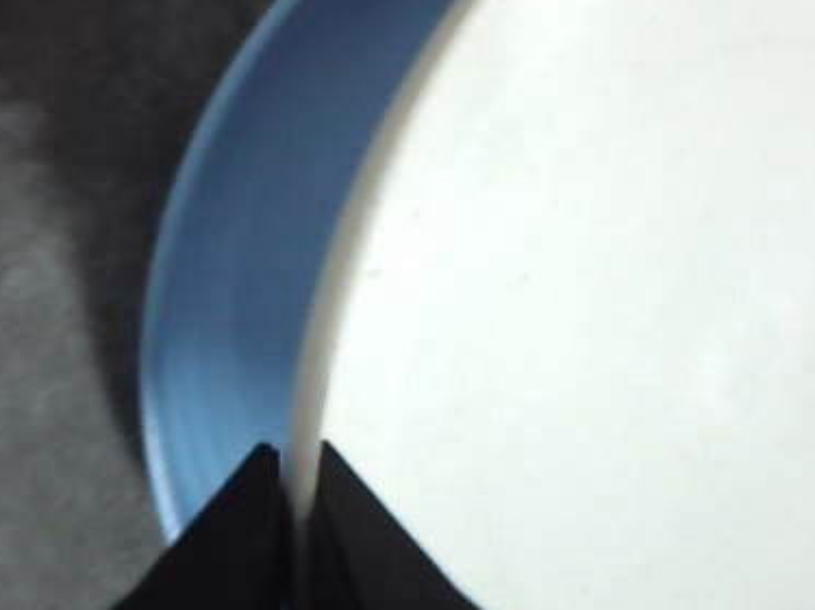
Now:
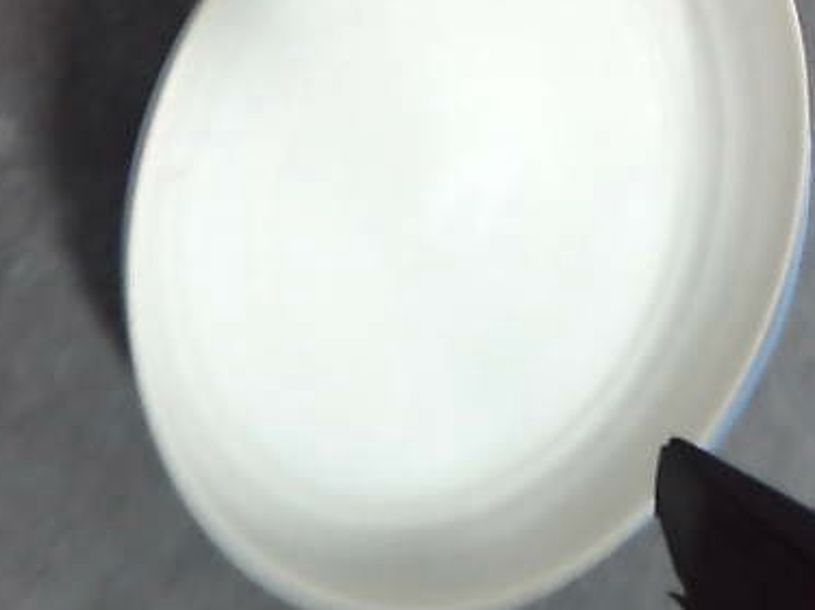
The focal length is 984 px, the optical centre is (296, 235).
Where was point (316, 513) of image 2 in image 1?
hidden
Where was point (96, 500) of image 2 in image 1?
[53, 566]
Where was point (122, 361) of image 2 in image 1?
[112, 402]
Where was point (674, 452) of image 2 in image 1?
on the gripper
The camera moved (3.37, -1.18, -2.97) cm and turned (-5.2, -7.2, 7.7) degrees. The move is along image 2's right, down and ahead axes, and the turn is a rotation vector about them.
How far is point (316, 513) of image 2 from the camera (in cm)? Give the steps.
In image 1: hidden, so can't triangulate
Estimated depth ~ 25.6 cm
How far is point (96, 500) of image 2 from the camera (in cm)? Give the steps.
In image 1: (53, 566)
Lens distortion: small
With the camera's turn undone = (53, 566) rotated by (5.2, 7.2, -7.7) degrees = (223, 484)
Parallax in x = 223 - 96 = 127 px
Pixels from centre = 223 - 296 = -73 px
Depth = (focal length * move right - pixels from centre * move ahead) / parallax = (984 * 3.37 - (-73) * (-2.97)) / 127 = (3316.08 - 216.81) / 127 = 3099.27 / 127 = 24.4 cm
